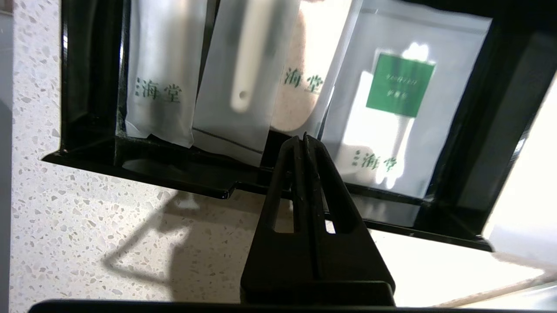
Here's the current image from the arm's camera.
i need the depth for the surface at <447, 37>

Around 13.9 cm.

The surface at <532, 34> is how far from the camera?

The depth is 13.0 cm.

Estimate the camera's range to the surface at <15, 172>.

It's 18.2 cm away.

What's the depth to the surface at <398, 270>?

I'd estimate 20.2 cm.

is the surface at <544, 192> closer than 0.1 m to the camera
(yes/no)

No

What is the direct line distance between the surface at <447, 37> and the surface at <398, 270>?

Just about 15.4 cm.

